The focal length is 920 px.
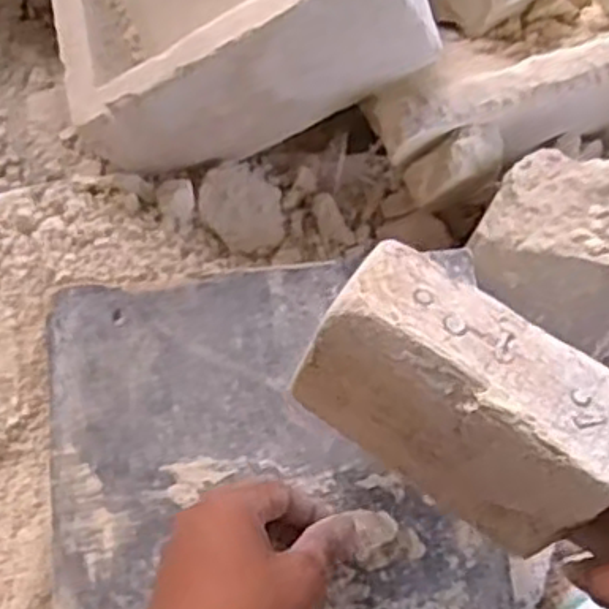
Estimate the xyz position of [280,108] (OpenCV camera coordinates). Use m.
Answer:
(-0.015, -0.116, 0.569)

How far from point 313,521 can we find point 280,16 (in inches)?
10.29

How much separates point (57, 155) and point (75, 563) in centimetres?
26.9

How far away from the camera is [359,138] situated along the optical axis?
0.618m

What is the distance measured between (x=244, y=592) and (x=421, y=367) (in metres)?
0.121

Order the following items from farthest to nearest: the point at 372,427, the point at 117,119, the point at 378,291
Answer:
the point at 117,119
the point at 372,427
the point at 378,291

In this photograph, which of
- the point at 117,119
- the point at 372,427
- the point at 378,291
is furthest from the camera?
the point at 117,119

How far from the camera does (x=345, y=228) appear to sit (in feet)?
1.948

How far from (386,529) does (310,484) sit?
0.049 meters

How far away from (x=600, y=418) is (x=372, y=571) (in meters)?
0.166

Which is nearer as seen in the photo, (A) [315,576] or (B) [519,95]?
(A) [315,576]

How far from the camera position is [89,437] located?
497 millimetres

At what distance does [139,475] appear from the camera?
491 millimetres

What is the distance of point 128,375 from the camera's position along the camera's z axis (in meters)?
0.509

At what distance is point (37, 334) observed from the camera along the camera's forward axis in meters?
0.530

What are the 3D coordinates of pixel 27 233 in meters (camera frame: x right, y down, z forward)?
(-0.171, -0.043, 0.564)

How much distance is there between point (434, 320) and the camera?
1.241 feet

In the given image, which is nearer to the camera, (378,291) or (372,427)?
(378,291)

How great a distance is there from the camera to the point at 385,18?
516 mm

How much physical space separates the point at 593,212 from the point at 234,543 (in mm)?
282

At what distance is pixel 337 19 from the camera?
0.510 meters

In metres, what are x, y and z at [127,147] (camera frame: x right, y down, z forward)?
(-0.107, -0.092, 0.559)
